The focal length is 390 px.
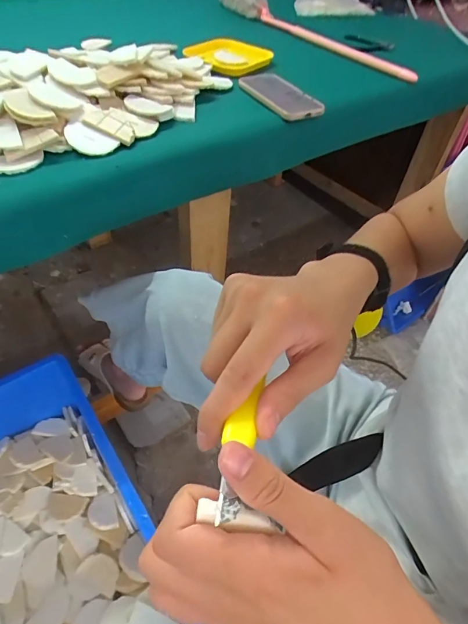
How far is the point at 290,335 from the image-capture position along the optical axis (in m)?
0.20

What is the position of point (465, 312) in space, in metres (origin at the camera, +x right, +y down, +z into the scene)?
(0.143, 0.000, 0.240)

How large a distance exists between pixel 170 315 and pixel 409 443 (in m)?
0.32

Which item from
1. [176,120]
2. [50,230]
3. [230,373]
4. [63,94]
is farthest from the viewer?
[176,120]

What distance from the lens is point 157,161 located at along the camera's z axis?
1.669 ft

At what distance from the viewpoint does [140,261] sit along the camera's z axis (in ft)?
4.33

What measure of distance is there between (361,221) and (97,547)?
1.28 meters

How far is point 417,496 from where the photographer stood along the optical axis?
0.26 metres

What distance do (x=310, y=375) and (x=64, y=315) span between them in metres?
1.08

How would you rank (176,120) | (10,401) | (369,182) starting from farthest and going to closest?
(369,182)
(10,401)
(176,120)

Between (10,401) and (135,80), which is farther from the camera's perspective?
(10,401)

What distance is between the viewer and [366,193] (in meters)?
1.25

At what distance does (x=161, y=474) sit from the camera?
0.94 meters

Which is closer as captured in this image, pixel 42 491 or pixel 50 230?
pixel 50 230

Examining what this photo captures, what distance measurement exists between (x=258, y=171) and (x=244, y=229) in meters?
0.89

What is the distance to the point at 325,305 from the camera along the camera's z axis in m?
0.23

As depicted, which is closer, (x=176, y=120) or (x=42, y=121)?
(x=42, y=121)

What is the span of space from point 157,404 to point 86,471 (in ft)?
1.26

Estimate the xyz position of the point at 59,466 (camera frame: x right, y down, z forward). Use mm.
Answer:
(-292, 259, 651)

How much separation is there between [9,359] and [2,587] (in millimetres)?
674

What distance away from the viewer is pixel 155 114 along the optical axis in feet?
1.83

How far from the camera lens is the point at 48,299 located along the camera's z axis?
49.82 inches

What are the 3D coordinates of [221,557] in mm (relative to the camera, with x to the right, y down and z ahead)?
(-5, 99, 156)
